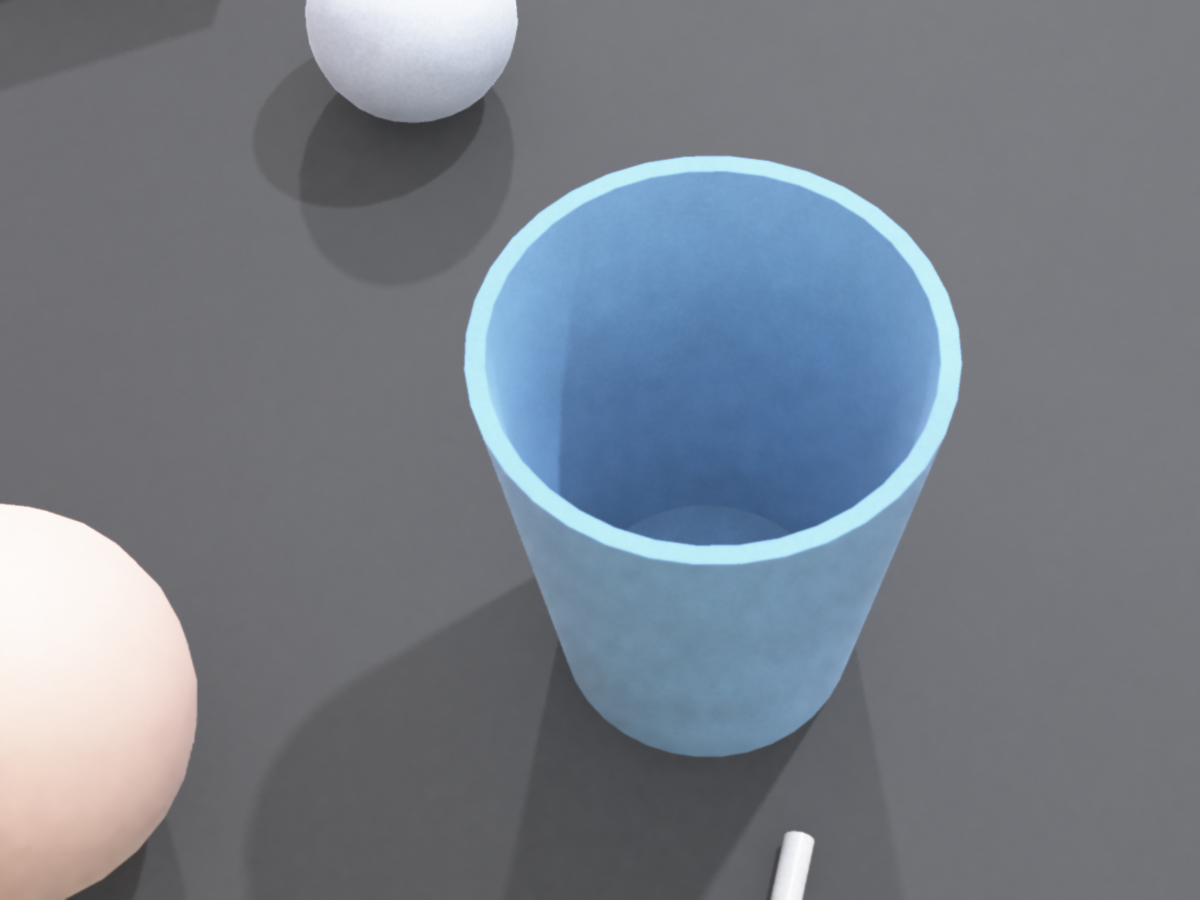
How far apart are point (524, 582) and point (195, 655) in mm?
61

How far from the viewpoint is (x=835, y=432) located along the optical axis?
0.41 m

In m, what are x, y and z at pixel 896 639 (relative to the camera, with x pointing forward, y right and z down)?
(0.430, 0.053, 0.034)

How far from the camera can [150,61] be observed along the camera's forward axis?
0.51 metres

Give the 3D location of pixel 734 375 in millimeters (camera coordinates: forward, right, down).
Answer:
(413, 23, -13)

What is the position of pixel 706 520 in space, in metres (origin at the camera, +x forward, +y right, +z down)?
(0.439, 0.020, 0.013)

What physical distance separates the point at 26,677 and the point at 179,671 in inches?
1.20

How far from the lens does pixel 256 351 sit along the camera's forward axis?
46.8 cm

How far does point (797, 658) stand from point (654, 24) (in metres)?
0.18

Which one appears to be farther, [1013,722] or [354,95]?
[354,95]

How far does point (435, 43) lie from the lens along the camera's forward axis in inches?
18.35

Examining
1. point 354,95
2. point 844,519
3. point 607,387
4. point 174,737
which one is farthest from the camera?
point 354,95

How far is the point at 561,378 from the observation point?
396 millimetres

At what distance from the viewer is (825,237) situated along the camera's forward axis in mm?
380

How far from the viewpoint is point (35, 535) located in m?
0.38

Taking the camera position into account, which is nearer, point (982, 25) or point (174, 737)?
point (174, 737)

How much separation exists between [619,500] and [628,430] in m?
0.02

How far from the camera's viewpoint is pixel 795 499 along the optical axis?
0.43 m

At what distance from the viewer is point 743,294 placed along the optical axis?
39.7 centimetres

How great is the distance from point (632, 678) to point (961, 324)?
0.12 metres

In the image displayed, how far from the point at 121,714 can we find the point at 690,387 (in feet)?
0.37

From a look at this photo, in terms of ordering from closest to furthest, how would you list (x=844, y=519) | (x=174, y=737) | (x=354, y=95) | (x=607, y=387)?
(x=844, y=519)
(x=174, y=737)
(x=607, y=387)
(x=354, y=95)
